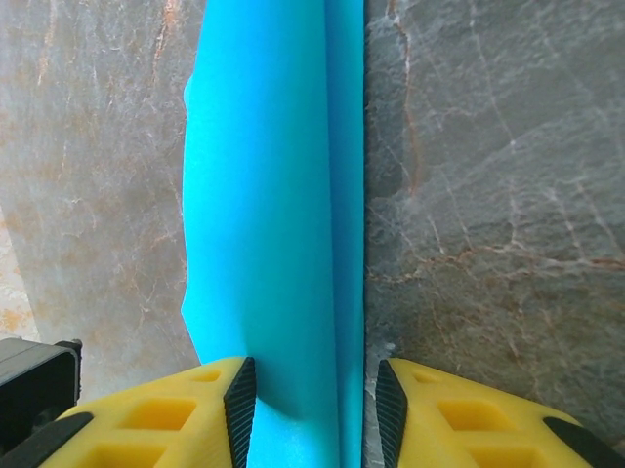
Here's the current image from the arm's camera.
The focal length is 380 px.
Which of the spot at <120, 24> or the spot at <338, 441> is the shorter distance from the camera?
The spot at <338, 441>.
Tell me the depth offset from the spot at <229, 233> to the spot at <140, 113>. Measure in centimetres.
5.7 centimetres.
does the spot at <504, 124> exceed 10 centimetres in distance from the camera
No.
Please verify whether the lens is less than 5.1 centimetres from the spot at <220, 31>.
No.
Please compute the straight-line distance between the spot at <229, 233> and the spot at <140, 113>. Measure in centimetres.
9.0 centimetres.
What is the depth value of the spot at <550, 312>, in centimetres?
6.4 centimetres.
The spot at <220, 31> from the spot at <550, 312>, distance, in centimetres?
9.1 centimetres.
